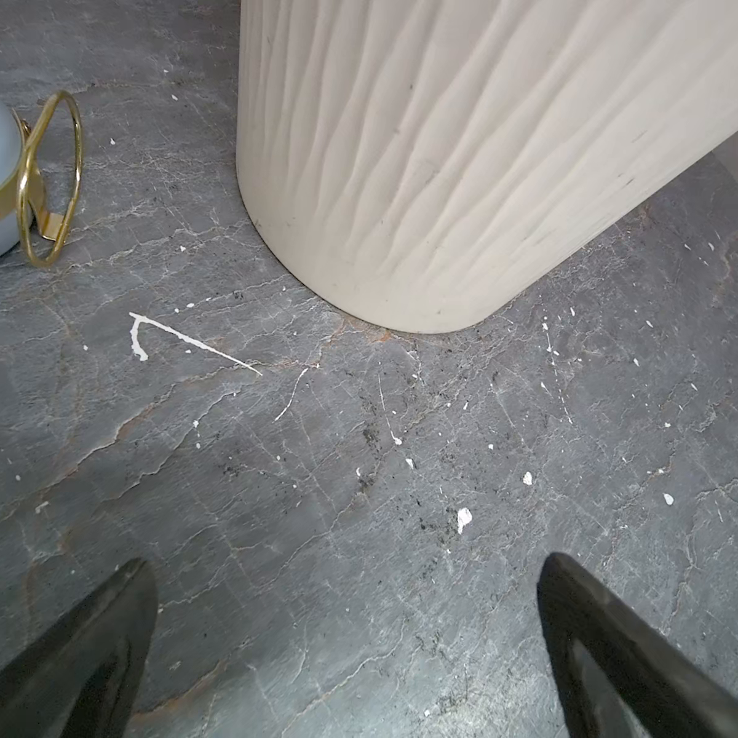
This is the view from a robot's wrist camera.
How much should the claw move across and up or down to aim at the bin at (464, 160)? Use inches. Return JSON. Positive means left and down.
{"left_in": -1.7, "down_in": -3.1}
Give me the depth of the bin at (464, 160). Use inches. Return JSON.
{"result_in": 5.8}
